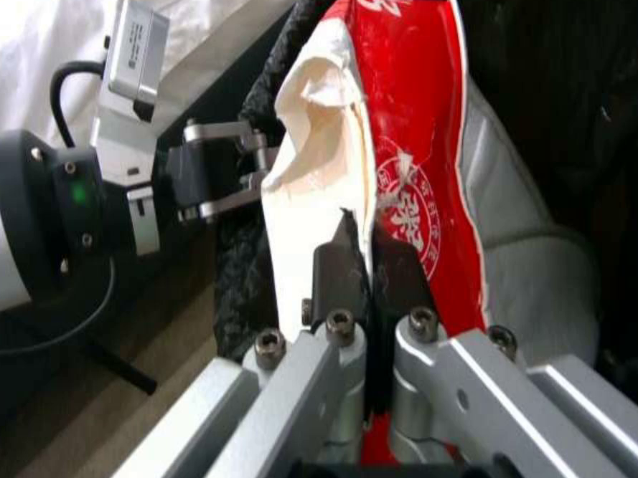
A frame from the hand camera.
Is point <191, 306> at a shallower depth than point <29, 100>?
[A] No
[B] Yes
A
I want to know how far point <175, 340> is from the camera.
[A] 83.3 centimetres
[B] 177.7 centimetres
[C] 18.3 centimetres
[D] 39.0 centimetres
A
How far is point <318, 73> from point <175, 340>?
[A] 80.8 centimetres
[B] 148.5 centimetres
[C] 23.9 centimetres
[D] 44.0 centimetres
A
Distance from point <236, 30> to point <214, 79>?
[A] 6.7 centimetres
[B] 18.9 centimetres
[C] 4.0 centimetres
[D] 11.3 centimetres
A
